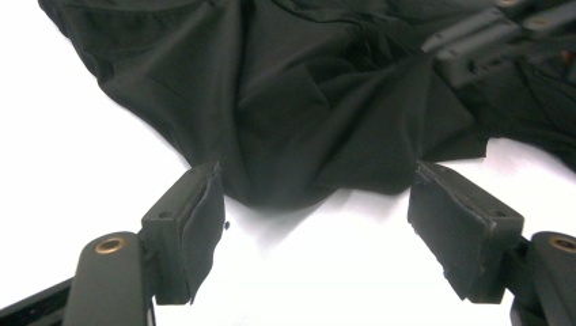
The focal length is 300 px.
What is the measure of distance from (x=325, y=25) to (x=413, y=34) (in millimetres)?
87

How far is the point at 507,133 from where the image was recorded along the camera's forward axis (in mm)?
223

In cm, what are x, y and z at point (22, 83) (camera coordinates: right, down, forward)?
(-17.0, -5.1, 18.7)

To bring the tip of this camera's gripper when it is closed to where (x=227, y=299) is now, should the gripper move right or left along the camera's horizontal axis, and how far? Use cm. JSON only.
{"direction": "left", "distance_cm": 3.8}

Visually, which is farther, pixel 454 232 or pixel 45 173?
pixel 45 173

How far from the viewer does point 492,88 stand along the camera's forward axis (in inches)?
9.41

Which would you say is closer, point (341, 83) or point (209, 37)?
point (341, 83)

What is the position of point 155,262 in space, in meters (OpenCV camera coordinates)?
(-0.029, 0.021, 0.063)

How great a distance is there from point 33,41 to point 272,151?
19.3cm

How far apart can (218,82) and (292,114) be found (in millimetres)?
56

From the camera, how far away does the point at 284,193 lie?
0.16 m

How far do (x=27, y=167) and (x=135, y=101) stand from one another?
0.07 metres

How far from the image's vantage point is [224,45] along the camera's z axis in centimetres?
21.2

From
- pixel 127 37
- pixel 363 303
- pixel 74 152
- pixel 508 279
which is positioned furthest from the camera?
pixel 127 37

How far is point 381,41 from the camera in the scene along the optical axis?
0.22 m

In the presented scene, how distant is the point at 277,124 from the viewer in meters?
0.17

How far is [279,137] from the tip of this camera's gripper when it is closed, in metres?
0.07

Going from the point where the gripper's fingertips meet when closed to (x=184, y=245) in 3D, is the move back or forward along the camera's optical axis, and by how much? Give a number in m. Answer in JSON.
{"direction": "back", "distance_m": 0.049}

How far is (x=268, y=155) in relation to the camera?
0.560 feet

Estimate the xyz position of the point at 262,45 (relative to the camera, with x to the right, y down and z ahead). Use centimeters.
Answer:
(-2.0, -9.4, 23.5)

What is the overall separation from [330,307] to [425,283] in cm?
5.5

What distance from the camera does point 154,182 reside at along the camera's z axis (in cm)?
16.5

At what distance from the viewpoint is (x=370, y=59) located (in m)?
0.23

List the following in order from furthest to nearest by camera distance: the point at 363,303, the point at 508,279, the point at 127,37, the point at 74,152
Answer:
the point at 127,37 → the point at 74,152 → the point at 363,303 → the point at 508,279

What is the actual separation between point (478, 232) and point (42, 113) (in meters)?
0.23

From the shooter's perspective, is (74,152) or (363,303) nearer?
(363,303)

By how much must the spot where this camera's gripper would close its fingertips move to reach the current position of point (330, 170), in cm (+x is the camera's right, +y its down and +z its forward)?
(1.5, -0.3, 5.5)
